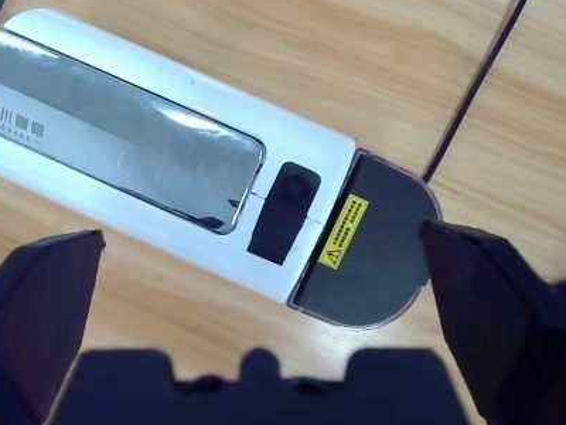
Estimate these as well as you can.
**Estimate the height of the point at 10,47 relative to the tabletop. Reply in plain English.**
It's 0.218 meters up.

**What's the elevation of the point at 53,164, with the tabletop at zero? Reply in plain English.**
Its height is 0.214 meters.

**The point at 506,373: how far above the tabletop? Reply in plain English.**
Its height is 0.340 meters.

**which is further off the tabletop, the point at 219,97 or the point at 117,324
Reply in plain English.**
The point at 219,97 is higher.

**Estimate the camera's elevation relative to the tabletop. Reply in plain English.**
The camera is at 0.422 meters.

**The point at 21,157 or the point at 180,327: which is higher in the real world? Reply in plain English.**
The point at 21,157 is higher.

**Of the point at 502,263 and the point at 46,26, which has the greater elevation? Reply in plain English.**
The point at 502,263 is higher.

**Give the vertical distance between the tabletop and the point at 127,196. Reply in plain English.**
Its height is 0.215 meters.

